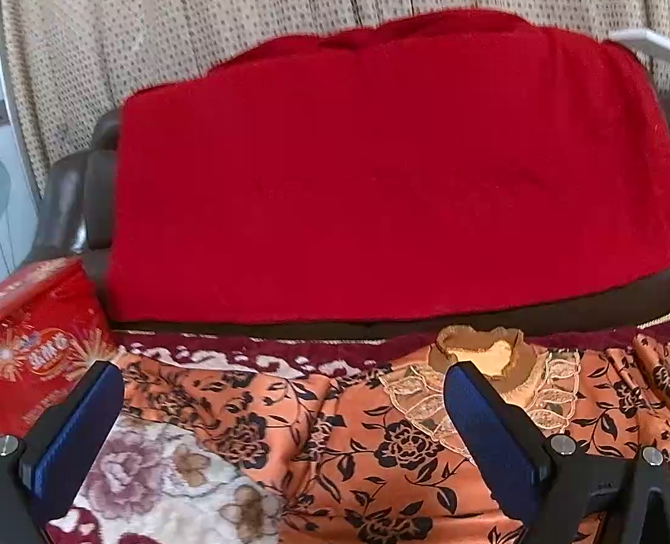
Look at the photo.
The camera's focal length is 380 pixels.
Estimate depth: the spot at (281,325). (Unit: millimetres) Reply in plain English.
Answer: Somewhere near 632mm.
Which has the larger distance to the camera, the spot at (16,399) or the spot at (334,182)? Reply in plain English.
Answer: It would be the spot at (334,182).
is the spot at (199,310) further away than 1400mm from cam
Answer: No
